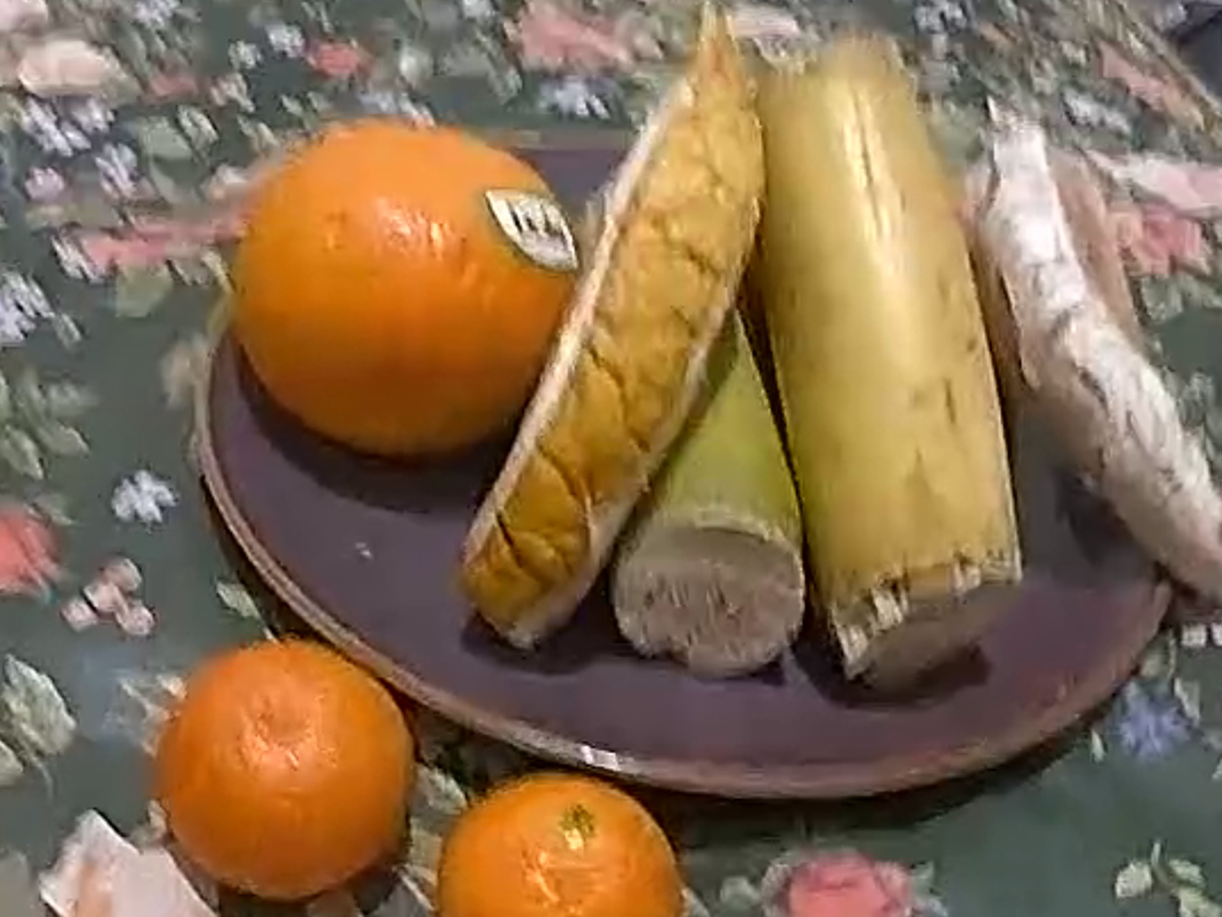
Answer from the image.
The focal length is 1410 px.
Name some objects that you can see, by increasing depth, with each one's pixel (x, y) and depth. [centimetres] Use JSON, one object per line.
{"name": "large orange fruit", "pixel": [281, 769], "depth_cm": 18.5}
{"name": "sugarcane piece", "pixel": [666, 261], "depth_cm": 21.0}
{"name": "sugarcane piece", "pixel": [888, 398], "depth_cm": 22.1}
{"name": "sugarcane piece", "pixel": [707, 575], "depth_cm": 22.7}
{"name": "large orange fruit", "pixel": [400, 288], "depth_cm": 23.1}
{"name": "dark purple plate", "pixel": [361, 550], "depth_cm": 24.5}

